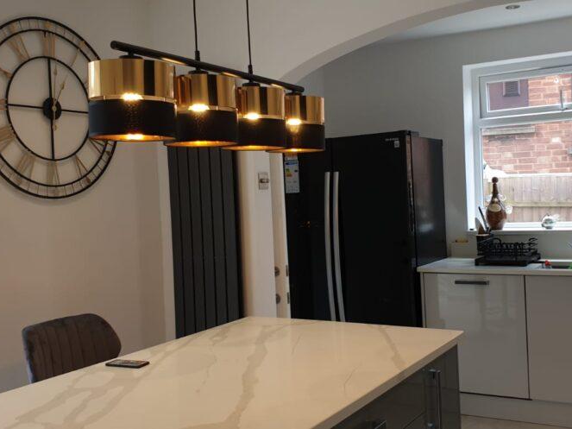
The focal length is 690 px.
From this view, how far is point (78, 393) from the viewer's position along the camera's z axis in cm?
182

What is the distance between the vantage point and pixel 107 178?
3.57 m

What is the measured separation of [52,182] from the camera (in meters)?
3.25

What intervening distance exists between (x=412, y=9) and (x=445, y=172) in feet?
6.35

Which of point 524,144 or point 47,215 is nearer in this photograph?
point 47,215

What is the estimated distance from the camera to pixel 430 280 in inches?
167

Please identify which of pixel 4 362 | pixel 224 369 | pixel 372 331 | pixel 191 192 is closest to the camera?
pixel 224 369

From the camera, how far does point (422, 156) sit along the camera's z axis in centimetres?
444

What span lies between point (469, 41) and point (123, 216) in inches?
105

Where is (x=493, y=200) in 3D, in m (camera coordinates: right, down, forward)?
(1.39, -0.09, 4.59)

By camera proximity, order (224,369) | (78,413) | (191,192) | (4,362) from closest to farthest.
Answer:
(78,413) → (224,369) → (4,362) → (191,192)

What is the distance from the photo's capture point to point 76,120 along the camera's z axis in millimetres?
3402

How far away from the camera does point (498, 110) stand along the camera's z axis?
4815 mm

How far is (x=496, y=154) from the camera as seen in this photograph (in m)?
4.84

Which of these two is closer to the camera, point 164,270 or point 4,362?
point 4,362

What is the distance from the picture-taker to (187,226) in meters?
3.76

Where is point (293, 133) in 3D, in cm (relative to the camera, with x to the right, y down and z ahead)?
(2, -25, 215)

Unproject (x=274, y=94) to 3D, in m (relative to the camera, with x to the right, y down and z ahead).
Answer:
(-0.03, -0.35, 2.02)

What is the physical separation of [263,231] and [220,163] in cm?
42

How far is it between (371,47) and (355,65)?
191 mm

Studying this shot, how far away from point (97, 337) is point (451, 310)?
2.36 m

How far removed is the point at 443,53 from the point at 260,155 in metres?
1.91
